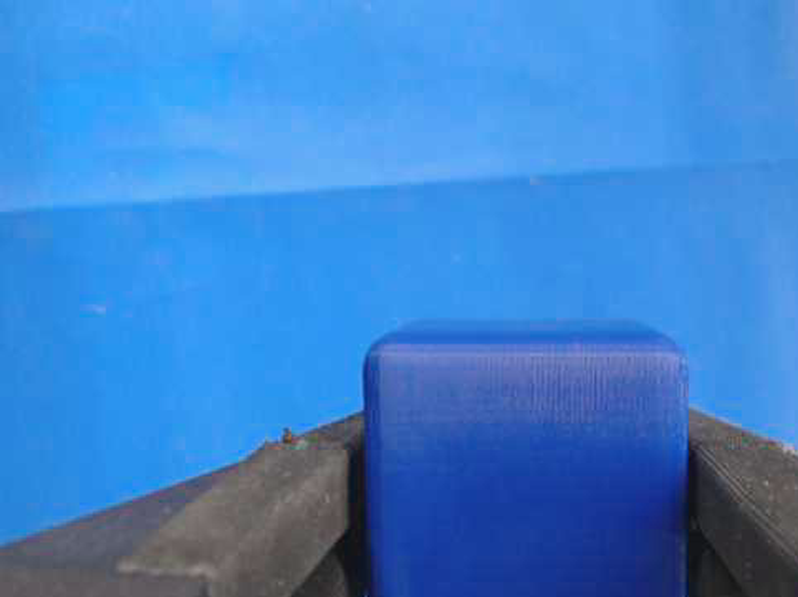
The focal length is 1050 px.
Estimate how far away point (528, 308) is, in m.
0.394
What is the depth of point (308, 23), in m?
0.389
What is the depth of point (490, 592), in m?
0.131
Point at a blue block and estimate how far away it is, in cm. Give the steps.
Pixel: (525, 480)
Edge pixels: (365, 484), (687, 484)
Span in pixels = 687 - 365 = 322 px
True span ≈ 4.0 cm
Distance from the camera = focal length × true span / span in pixels = 1050 × 4.0 / 322 = 13.0 cm
